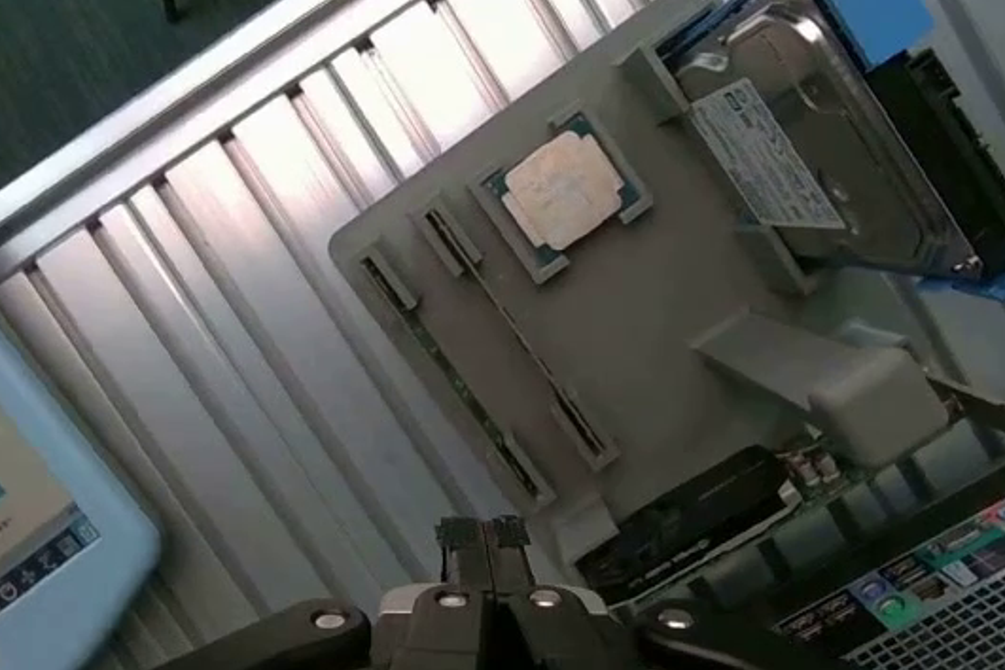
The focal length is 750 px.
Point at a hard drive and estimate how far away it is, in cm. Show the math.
Location: (871, 173)
Edges: (755, 0), (930, 274)
Apparent size = sqrt((930 - 755)**2 + (274 - 0)**2) = 325 px
True size ~ 9.9 cm
Depth = focal length * true size / apparent size = 750 * 9.9 / 325 = 22.8 cm
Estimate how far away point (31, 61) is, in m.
1.176
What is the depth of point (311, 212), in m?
0.362
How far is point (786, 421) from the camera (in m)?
0.355
